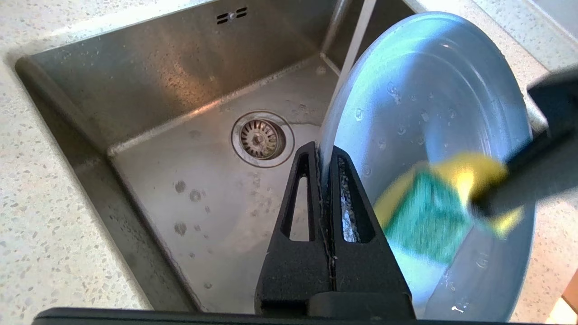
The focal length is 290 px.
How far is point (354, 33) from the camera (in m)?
0.560
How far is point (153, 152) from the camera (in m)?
0.486
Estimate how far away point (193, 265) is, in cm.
44.2
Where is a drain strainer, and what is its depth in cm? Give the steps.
Location: (262, 133)
Edge pixels: (231, 139), (293, 139)
Size in pixels = 293 - 231 = 62 px
Real size ≈ 11.4 cm
Depth = focal length * real size / size in pixels = 290 * 11.4 / 62 = 53.3 cm
